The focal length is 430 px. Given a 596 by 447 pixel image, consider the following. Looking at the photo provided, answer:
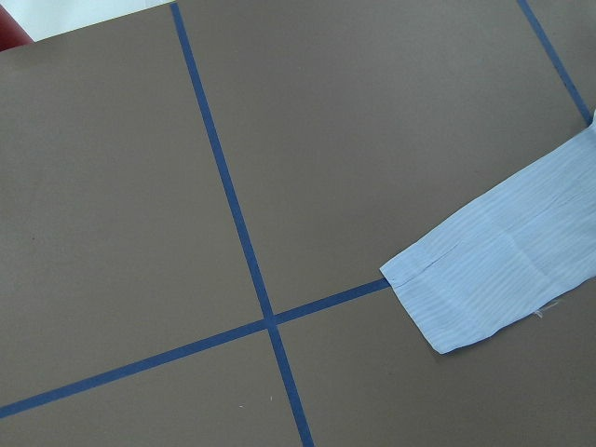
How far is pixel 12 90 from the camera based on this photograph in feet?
1.622

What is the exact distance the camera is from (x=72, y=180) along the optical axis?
18.33 inches

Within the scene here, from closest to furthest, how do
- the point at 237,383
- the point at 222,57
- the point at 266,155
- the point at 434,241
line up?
the point at 237,383, the point at 434,241, the point at 266,155, the point at 222,57

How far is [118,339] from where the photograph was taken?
422 millimetres

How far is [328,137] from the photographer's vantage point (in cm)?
47.4

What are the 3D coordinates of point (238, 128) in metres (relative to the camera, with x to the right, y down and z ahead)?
(-0.066, -0.107, 0.478)

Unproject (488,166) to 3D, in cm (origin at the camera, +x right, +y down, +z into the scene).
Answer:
(20.3, -6.4, 46.3)

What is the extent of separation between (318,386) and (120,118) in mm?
355

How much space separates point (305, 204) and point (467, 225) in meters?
0.168

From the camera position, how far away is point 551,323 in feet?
1.378

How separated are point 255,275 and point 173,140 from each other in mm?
176

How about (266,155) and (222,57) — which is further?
(222,57)

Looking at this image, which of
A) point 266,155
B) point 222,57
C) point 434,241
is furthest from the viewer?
point 222,57

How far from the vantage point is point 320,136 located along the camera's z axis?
0.474 meters

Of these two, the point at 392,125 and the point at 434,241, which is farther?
the point at 392,125

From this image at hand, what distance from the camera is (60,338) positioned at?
0.423 m

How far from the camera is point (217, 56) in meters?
0.502

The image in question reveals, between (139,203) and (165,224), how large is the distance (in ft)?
0.124

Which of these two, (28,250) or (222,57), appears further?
(222,57)

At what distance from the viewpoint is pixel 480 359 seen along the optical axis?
41.3 cm

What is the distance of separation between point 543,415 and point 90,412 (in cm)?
42.2

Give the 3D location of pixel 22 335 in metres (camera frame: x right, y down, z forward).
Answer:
(-0.271, 0.108, 0.425)

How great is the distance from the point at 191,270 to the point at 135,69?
0.247 metres
